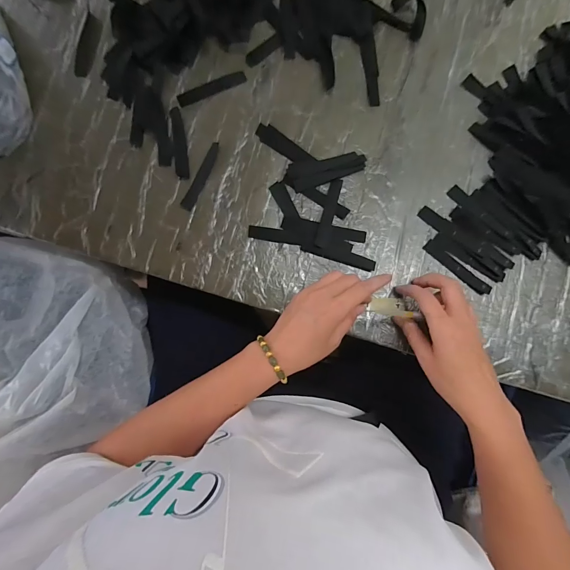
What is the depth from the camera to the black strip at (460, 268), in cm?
39.4
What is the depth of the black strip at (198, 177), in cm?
41.6
